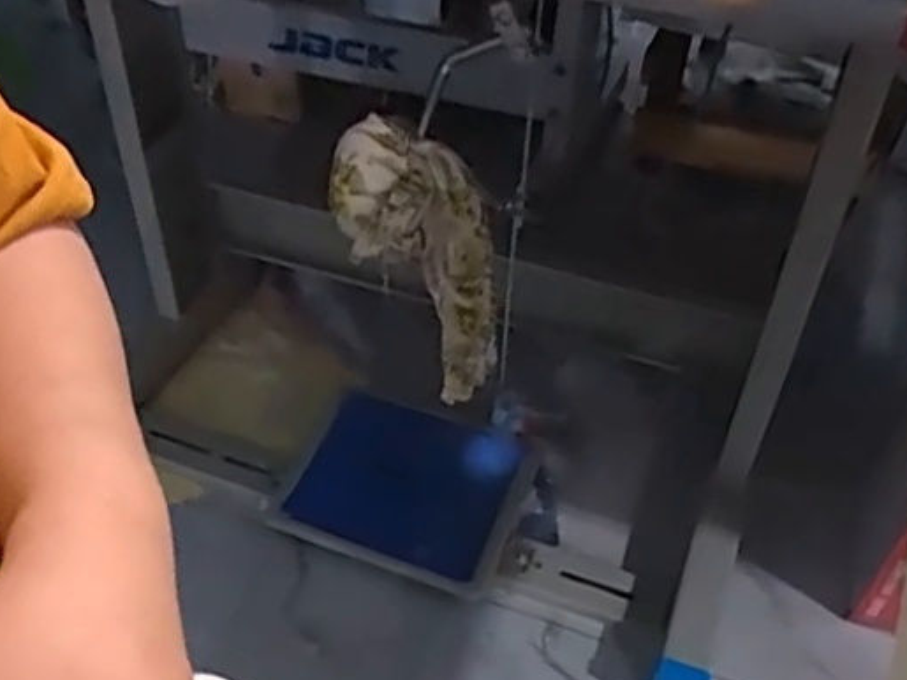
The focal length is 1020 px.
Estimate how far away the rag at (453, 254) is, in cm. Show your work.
Edge pixels: (345, 130), (495, 364)
Physical size ≈ 22.0 cm
Size in the image = √((495 - 345)² + (364 - 130)²) = 278 px
Distance = focal length · physical size / size in the image = 1020 · 22.0 / 278 = 80.7 cm
